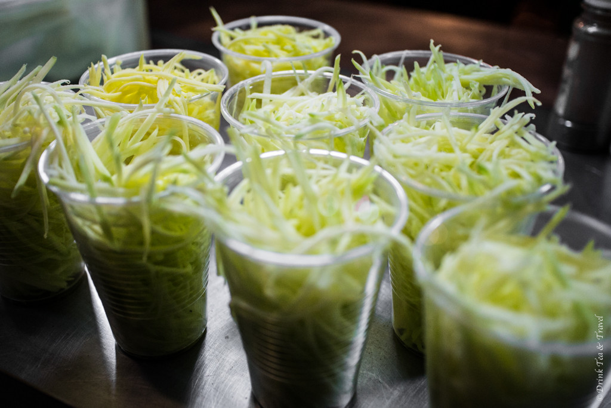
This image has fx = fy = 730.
Operator: closer one? the spot at pixel (27,140) / the spot at pixel (514,295)
Robot: the spot at pixel (514,295)
Operator: How far is the spot at pixel (282,341) from me, looking through this camera?
Robot: around 0.370 m
Operator: Depth reading at the plastic cup rim located at (315,258)?
Robot: around 0.327 m
